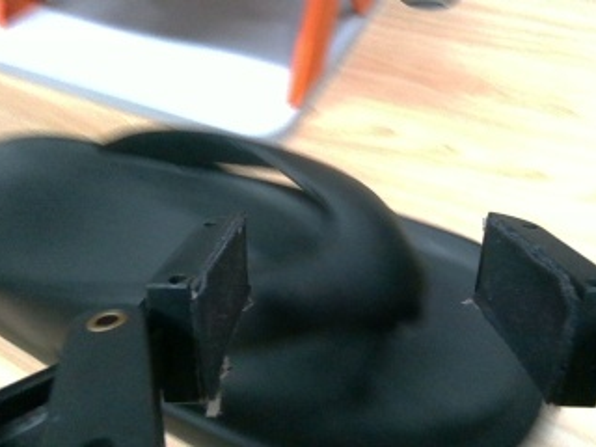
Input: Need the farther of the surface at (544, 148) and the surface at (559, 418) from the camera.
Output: the surface at (544, 148)
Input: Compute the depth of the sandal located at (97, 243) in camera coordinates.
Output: 19.6 cm
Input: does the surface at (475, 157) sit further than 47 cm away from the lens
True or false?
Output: false
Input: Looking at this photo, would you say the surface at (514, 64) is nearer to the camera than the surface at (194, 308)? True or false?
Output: false
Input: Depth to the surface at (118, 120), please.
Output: 25.5 cm
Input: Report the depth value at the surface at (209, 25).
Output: 29.3 cm
